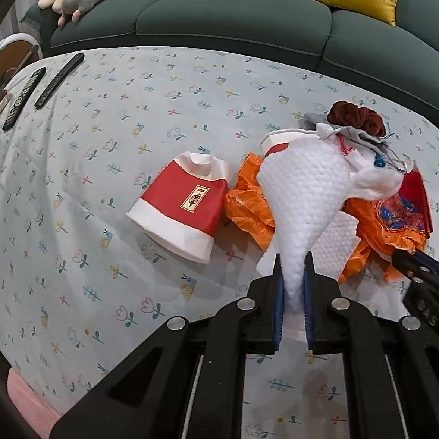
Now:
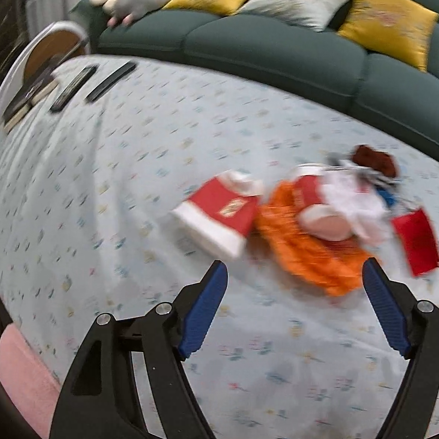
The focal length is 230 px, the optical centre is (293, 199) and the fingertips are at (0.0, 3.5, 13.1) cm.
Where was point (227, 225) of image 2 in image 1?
[191, 220]
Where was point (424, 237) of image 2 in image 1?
[420, 200]
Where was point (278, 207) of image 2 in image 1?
[250, 189]
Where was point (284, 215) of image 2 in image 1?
[258, 197]
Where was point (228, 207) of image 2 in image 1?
[191, 198]
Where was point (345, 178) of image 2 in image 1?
[324, 143]
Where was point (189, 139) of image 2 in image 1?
[142, 123]
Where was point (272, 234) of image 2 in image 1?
[247, 222]
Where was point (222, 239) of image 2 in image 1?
[187, 237]
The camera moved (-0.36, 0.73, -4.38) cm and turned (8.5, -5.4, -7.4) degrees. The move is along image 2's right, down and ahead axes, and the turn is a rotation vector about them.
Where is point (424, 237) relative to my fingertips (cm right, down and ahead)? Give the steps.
Same point in image 1: (420, 200)
Lens distortion: too large to triangulate
Estimated depth: about 26.6 cm
Right of the camera: about 17.4 cm
Down from the camera: about 5.0 cm
From the fingertips = (right, down, depth) - fingertips = (17.4, 5.0, 26.6) - (0.0, 3.5, 13.1) = (17.4, 1.5, 13.5) cm
Is that point where the fingertips would close? no
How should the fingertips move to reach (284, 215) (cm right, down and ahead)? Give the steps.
Same point in image 1: (258, 197)
Lens distortion: small
Without the rotation = (258, 197) rotated by (-8.5, 5.4, 7.4) degrees = (278, 228)
Parallax in y = 228 - 215 = 13 px
Pixels from centre = 228 - 199 = 29 px
Depth = (focal length * move down - pixels from centre * move ahead) / parallax = (230 * 0.73 - 29 * (-4.38)) / 13 = (167.9 - (-127.02)) / 13 = 294.92 / 13 = 22.7 cm
Right of the camera = (x - centre x) * depth / focal length = (284 - 293) * 22.7 / 230 = -0.9 cm
Down from the camera = (y - centre y) * depth / focal length = (215 - 199) * 22.7 / 230 = 1.6 cm
From the fingertips = (right, down, depth) - fingertips = (-0.9, 1.6, 22.7) - (0.0, 3.5, 13.1) = (-0.9, -1.9, 9.6) cm
Is that point where the fingertips would close? no
